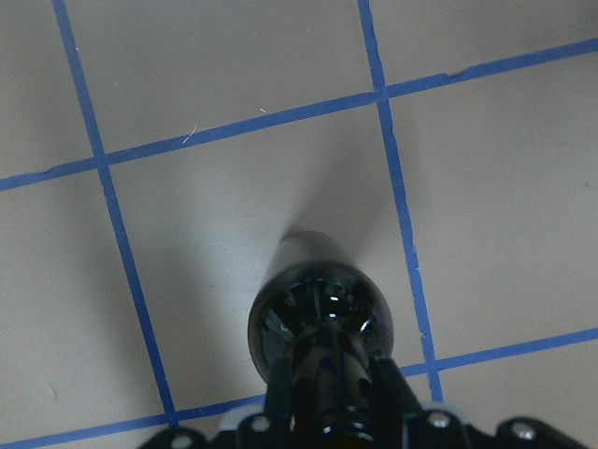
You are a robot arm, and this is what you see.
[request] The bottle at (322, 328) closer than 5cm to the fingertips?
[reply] yes
